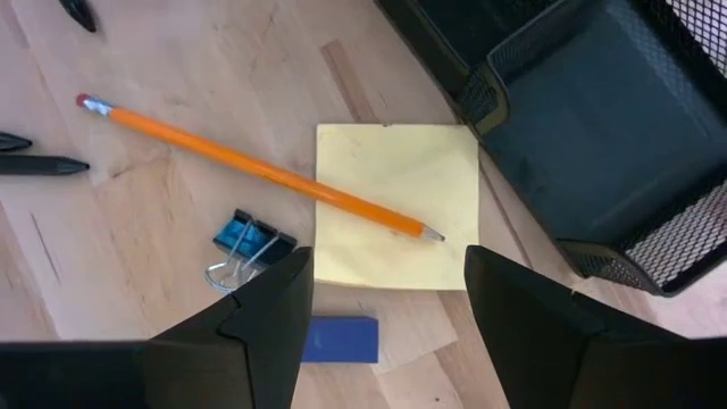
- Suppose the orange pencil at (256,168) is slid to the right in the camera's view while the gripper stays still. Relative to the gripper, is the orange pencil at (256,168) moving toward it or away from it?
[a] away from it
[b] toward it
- b
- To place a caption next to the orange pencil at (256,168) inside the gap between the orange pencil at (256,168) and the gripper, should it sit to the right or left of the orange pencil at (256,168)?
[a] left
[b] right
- b
